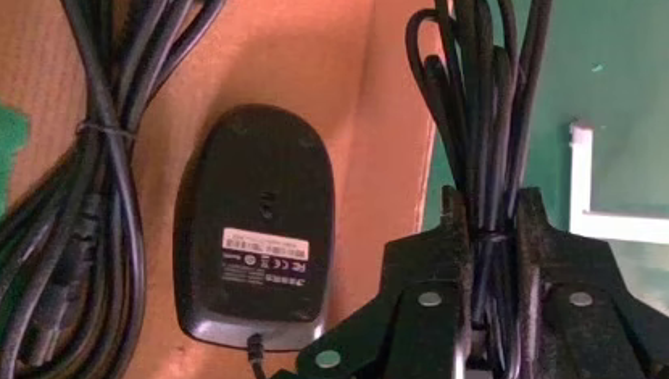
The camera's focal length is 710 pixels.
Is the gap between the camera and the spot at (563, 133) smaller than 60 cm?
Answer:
no
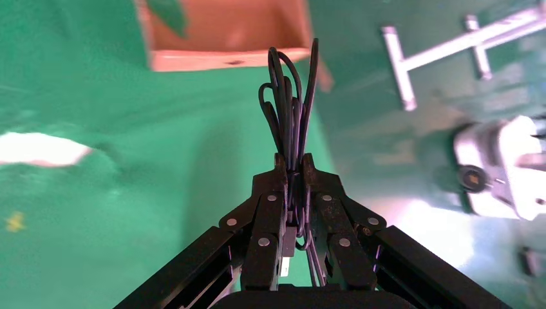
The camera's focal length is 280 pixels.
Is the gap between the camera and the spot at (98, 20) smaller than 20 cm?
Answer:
no
